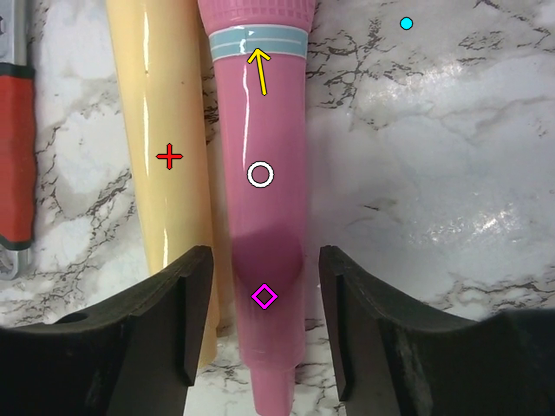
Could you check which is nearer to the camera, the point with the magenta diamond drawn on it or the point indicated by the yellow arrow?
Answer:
point indicated by the yellow arrow
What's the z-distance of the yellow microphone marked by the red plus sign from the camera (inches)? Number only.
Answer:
5.5
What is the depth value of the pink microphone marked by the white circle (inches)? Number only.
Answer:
5.0
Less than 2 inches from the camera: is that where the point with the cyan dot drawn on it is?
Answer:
no
